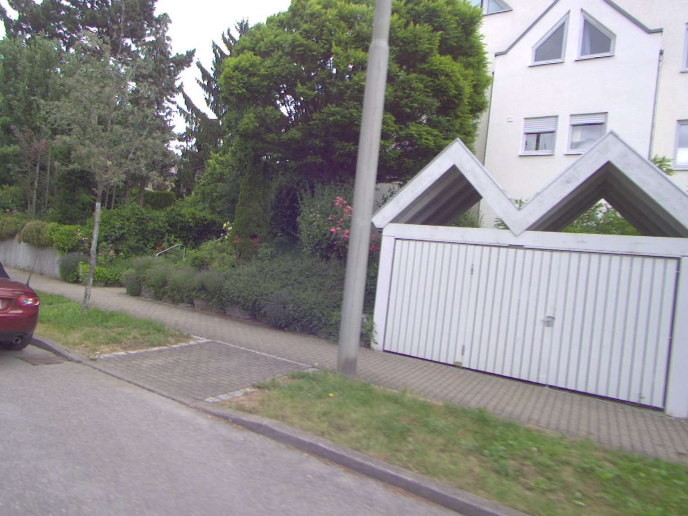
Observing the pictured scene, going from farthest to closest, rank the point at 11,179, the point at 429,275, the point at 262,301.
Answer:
the point at 11,179, the point at 262,301, the point at 429,275

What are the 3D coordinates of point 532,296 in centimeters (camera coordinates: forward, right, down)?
(724, 299, 59)

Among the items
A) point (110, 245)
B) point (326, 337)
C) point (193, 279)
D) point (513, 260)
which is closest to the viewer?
point (513, 260)

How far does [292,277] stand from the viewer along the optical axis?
33.0ft

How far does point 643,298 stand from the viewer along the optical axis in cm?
658

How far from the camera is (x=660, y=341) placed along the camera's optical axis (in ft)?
21.2

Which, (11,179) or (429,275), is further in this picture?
(11,179)

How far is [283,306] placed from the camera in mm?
9174

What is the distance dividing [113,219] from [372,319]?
10796 mm

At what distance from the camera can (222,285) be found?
10171 millimetres

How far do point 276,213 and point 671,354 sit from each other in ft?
35.7

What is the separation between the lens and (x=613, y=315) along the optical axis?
22.1ft

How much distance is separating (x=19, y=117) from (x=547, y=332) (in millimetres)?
21174

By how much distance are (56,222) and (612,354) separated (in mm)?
16057

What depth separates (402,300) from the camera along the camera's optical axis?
8238mm

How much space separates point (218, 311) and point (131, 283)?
122 inches

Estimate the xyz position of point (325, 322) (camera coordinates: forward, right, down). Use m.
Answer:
(8.87, -0.39, 1.26)

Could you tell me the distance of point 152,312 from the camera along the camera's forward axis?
378 inches

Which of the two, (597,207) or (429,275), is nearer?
(429,275)

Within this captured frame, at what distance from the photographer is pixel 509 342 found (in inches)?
287

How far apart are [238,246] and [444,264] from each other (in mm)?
5734

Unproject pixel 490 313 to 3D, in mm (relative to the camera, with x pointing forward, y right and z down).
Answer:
(7513, 2435, 904)

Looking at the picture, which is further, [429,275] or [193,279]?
[193,279]
